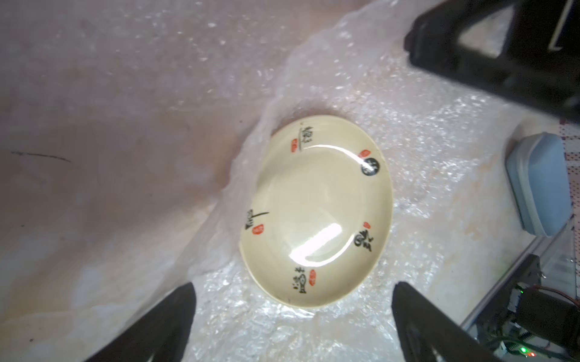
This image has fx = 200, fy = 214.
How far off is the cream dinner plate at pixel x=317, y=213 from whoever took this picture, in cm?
about 18.7 cm
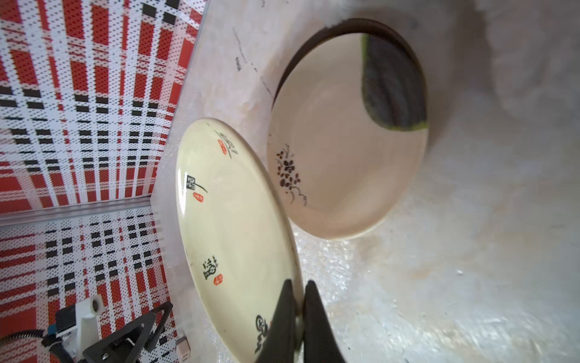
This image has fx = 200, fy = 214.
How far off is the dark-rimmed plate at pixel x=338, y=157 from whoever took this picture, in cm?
about 18.5 cm
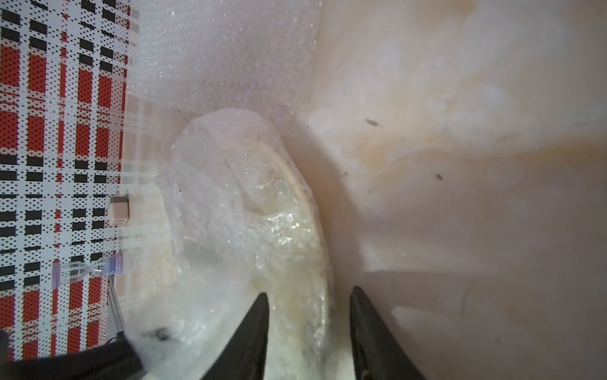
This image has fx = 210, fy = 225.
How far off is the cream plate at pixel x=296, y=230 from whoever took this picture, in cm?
about 10.9 cm
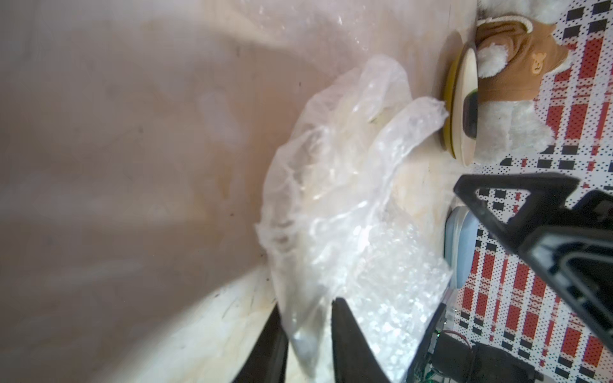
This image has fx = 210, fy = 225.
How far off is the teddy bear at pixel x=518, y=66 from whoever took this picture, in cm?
about 34.8 cm
